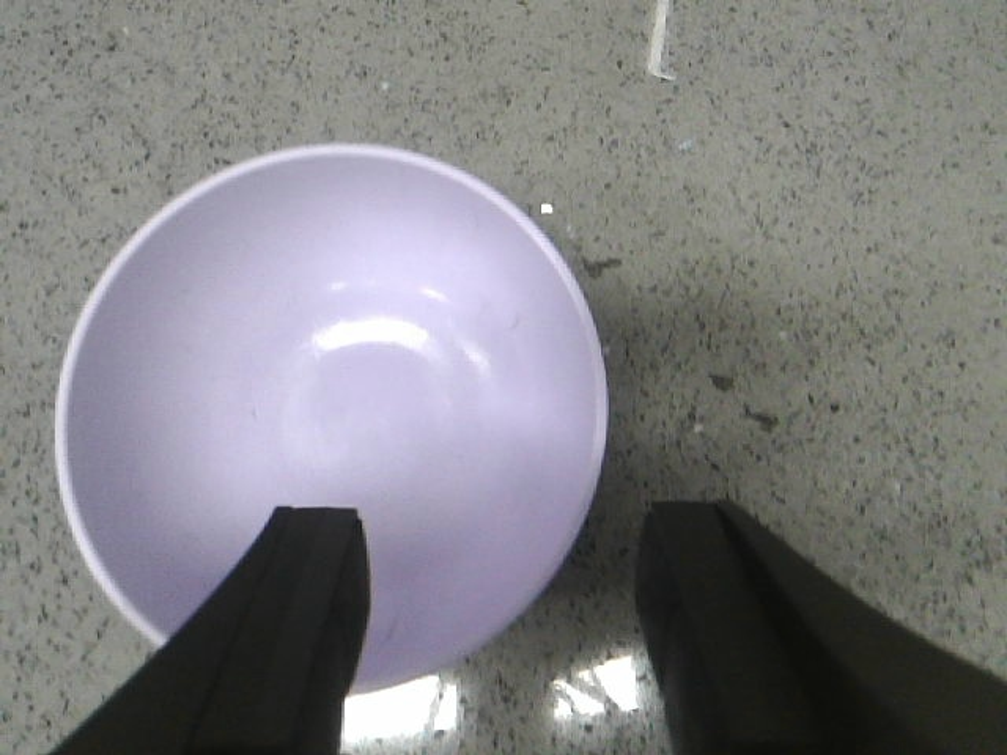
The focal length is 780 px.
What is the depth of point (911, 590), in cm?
23.8
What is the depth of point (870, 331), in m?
0.26
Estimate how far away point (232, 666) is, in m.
0.08
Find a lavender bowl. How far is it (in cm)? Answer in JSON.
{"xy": [329, 392], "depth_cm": 24.1}
